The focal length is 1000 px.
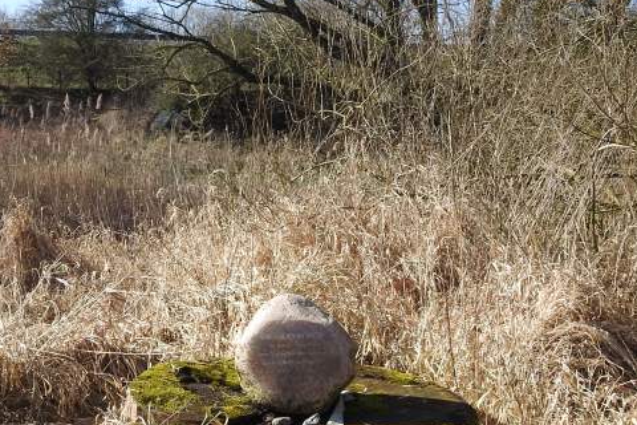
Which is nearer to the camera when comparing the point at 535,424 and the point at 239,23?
the point at 535,424

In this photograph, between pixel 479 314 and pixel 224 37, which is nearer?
pixel 479 314

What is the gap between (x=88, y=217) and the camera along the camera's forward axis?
9096 mm

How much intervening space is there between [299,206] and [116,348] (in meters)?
1.76

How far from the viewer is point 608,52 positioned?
5.76 meters

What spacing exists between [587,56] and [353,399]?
321 cm

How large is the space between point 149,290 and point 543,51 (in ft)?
9.09

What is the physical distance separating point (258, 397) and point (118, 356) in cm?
113

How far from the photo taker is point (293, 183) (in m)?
7.38

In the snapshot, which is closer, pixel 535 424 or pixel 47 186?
pixel 535 424

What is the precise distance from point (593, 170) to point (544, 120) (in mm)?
565

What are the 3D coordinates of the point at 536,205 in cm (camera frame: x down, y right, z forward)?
(-4, 125, 581)

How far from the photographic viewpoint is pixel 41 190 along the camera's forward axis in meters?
9.78

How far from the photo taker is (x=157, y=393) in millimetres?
3835

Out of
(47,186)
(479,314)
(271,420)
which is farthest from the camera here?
(47,186)

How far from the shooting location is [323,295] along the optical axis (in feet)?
16.8

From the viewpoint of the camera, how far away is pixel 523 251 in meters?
5.43

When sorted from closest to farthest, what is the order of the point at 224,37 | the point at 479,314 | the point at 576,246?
1. the point at 479,314
2. the point at 576,246
3. the point at 224,37

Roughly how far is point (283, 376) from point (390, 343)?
3.96 feet

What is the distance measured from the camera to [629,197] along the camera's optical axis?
5.89 metres

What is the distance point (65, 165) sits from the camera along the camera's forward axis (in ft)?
33.7

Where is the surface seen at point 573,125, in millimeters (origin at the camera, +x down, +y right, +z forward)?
(-495, 1466, 5893)

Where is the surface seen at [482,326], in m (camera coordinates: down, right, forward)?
(0.50, 0.72, 4.42)
